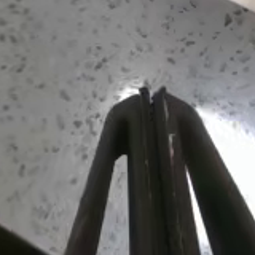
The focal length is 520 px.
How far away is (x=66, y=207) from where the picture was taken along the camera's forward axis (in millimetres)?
247

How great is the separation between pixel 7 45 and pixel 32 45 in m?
0.013

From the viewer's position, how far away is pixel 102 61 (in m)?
0.224

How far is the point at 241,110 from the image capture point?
0.696 feet

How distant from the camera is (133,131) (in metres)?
0.107

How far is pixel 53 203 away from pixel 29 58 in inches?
2.75

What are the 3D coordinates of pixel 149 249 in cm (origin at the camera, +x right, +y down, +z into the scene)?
(0.3, 1.9, 8.0)

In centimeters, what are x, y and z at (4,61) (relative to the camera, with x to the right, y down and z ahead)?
(-5.7, -3.0, 23.7)

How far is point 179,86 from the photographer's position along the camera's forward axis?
0.217 metres

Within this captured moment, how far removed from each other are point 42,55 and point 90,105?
0.031 meters

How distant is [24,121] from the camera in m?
0.242

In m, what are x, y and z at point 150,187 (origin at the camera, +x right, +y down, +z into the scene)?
(0.004, 0.010, 0.091)

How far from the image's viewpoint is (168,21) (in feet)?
0.694

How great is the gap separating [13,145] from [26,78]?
0.034 m

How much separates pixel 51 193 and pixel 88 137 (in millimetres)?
35

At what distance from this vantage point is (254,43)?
0.204 m

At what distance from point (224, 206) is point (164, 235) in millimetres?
13

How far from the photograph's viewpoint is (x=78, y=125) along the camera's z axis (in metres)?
0.234
